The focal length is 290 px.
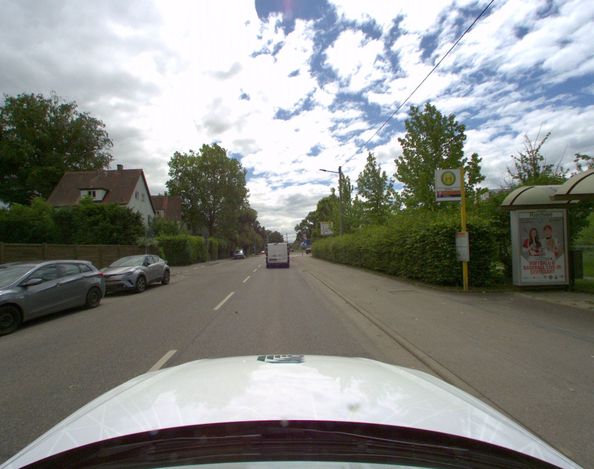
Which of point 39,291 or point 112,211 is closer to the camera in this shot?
point 39,291

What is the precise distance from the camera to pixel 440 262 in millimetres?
9218

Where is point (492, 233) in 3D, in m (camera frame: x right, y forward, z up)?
(5.81, 9.05, 0.00)

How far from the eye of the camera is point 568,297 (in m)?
7.17

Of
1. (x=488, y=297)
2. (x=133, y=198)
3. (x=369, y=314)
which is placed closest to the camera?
(x=369, y=314)

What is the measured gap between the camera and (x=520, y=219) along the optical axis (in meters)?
8.17

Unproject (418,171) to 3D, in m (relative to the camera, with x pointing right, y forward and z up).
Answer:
(5.40, 13.51, 2.77)

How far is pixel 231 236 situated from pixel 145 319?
56124 mm

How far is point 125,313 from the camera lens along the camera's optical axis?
23.2 feet

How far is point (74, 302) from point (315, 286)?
25.5 feet

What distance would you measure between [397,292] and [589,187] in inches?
185

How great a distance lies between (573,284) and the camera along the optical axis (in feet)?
27.0

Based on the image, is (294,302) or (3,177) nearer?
(294,302)

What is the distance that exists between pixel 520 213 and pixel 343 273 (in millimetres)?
8342

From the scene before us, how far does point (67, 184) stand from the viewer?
32.8 m

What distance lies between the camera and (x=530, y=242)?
26.8 ft

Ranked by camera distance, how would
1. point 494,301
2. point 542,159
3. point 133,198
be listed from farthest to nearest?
point 133,198 → point 542,159 → point 494,301

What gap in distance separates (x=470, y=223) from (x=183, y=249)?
26.2 meters

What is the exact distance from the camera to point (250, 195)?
59.5 m

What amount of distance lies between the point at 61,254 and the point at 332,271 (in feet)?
44.2

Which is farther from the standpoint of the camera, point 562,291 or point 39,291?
point 562,291

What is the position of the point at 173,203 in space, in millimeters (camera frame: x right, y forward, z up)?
(-22784, 51676, 5691)

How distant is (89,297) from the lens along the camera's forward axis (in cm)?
790
